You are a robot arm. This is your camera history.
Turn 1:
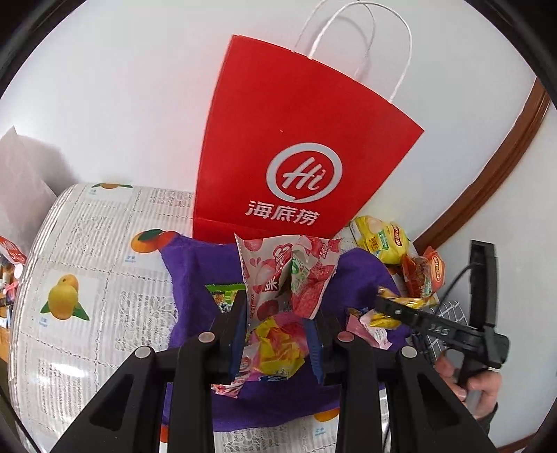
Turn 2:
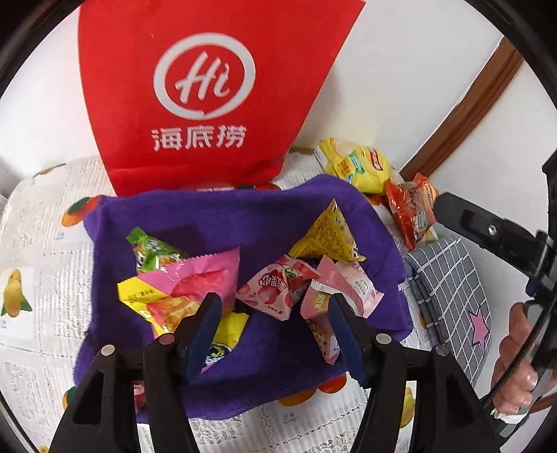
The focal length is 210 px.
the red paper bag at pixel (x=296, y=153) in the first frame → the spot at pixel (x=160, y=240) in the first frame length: 8.8 inches.
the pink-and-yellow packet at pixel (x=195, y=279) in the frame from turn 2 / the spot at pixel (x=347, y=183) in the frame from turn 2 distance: 9.9 inches.
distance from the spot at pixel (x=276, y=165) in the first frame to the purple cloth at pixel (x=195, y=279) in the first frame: 6.2 inches.
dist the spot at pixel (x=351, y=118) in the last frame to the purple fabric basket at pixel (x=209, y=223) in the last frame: 12.9 inches.
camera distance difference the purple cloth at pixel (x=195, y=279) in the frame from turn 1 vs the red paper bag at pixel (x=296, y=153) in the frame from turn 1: 1.5 inches.
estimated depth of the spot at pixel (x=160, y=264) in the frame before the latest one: 10.3 inches.
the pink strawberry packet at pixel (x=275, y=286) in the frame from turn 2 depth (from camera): 7.4 inches.
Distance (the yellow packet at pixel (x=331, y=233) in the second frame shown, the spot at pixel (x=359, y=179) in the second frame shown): 6.4 inches.
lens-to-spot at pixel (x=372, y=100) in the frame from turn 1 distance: 6.0 inches.
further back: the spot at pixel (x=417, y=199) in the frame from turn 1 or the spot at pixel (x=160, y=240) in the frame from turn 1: The spot at pixel (x=417, y=199) in the frame from turn 1.
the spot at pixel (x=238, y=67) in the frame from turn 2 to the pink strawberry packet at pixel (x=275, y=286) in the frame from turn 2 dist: 7.5 inches.
